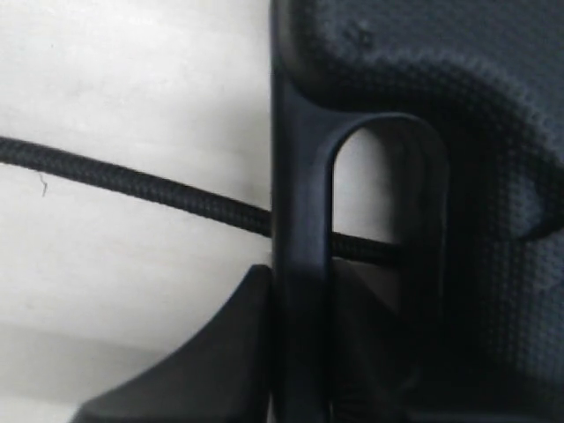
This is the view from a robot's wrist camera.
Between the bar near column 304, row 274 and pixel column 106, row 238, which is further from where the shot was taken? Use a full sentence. Between pixel column 106, row 238 and the bar near column 304, row 274, the greater distance from the camera belongs to pixel column 106, row 238.
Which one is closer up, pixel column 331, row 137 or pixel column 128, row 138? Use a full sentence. Out of pixel column 331, row 137 and pixel column 128, row 138, closest to the camera is pixel column 331, row 137.
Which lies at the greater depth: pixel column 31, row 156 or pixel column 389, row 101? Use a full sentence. Comparing pixel column 389, row 101 and pixel column 31, row 156, the more distant object is pixel column 31, row 156.
